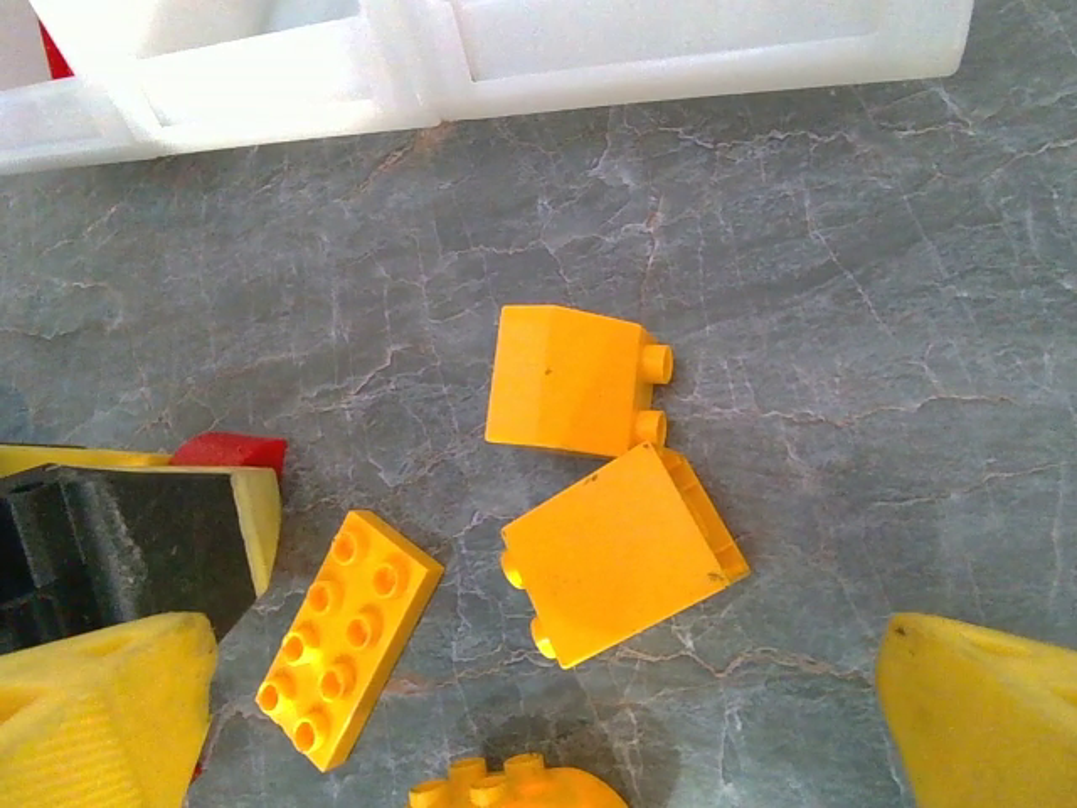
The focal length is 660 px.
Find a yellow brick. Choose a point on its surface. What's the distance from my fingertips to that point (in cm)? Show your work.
Where the fingertips would meet: pixel (547, 646), depth ≈ 9.3 cm
Yellow brick: pixel (630, 546), depth ≈ 12.9 cm
Forward = object depth − fingertip depth = 12.9 − 9.3 = 3.6 cm
Right of the fingertips ≈ 1.6 cm
Down from the fingertips ≈ -0.6 cm
Distance = √(forward² + right² + down²) = √(3.6² + 1.6² + (-0.6)²) = 4.0 cm
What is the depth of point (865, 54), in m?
0.127
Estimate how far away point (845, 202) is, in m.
0.154
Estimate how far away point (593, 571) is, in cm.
13.2
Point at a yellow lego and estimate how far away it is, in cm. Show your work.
Pixel: (376, 581)
Edges: (293, 742), (399, 533)
Apparent size = √((399 − 293)² + (742 − 533)²) = 234 px
Real size ≈ 6.2 cm
Depth = focal length × real size ÷ apparent size = 660 × 6.2 ÷ 234 = 17.5 cm
